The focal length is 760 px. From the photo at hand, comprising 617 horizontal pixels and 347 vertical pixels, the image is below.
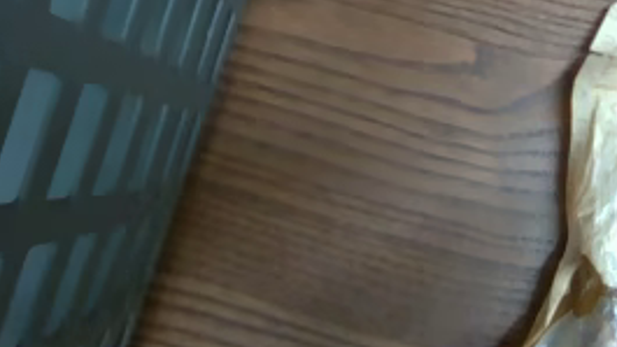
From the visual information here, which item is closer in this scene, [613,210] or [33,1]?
[33,1]

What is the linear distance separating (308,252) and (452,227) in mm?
59

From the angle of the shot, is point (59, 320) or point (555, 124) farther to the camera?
point (555, 124)

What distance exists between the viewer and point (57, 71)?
17.8 centimetres

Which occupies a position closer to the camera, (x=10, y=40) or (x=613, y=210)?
(x=10, y=40)

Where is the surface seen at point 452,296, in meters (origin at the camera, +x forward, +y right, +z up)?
(0.299, 0.058, -0.050)

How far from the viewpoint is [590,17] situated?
0.951ft

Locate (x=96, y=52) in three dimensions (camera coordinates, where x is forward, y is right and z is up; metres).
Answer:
(0.195, -0.051, 0.030)

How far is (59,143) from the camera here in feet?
0.63

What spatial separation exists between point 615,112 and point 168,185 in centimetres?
16.9

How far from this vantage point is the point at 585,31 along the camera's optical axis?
0.952 feet

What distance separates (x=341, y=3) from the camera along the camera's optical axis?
31.1 cm

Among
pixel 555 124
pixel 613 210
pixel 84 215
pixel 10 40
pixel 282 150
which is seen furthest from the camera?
pixel 282 150

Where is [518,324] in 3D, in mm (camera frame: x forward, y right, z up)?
(293, 84, -61)

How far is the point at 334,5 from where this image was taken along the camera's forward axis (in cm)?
31.1

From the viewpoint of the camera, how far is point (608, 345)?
255 millimetres

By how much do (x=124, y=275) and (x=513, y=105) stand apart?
0.16m

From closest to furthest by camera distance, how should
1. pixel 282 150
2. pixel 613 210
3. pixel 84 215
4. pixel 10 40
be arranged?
pixel 10 40, pixel 84 215, pixel 613 210, pixel 282 150

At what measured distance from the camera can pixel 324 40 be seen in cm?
31.2

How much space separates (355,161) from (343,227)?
0.03 m

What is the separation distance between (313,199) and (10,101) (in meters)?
0.16

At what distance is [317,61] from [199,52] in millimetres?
56

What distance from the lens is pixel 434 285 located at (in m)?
0.30
